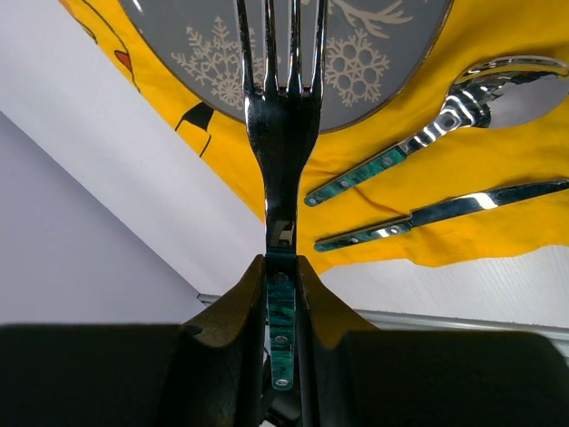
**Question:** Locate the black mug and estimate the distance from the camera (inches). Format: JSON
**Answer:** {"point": null, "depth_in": null}

**Question:** Any idea how far the surface at (226, 255) is from the surface at (540, 27) in inches? Format: JSON
**Answer:** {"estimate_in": 17.4}

**Question:** Along the viewing direction, how far away is the fork @ (284, 143) in inches? Format: JSON
**Answer:** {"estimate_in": 4.7}

